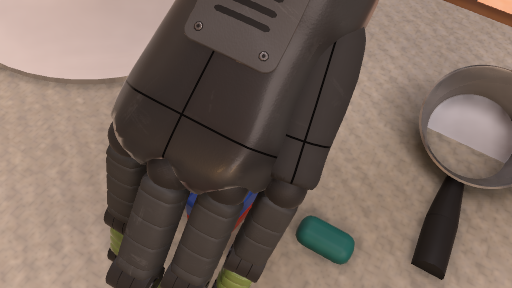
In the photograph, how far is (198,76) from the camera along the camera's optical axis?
0.131 m

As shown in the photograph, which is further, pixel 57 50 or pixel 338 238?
pixel 57 50

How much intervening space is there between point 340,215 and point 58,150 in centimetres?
21.0

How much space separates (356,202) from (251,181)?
0.181 meters

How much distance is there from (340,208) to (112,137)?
19.1 cm

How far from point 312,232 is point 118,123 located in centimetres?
16.9

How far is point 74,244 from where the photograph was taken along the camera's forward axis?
0.260 meters

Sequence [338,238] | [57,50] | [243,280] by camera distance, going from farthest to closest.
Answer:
[57,50]
[338,238]
[243,280]

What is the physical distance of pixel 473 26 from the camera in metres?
0.418

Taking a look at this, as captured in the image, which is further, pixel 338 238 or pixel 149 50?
pixel 338 238

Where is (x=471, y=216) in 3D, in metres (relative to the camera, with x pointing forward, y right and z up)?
(0.297, 0.157, -0.053)

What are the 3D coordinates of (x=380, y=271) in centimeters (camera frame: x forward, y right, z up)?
(26.8, 8.2, -8.4)

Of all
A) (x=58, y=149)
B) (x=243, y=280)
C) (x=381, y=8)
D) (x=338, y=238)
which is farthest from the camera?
(x=381, y=8)

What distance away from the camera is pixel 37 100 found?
320 mm

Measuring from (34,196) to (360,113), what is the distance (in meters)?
0.255

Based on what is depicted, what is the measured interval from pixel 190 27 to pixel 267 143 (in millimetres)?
46

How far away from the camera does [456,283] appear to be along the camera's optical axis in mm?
268

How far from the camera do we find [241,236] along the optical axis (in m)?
0.147

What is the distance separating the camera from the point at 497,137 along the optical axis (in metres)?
0.330

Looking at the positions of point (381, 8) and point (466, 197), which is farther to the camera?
point (381, 8)

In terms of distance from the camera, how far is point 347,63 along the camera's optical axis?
0.443ft

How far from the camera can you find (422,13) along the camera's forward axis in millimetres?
423

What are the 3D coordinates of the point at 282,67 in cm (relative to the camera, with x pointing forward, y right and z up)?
(12.9, 0.8, 2.4)
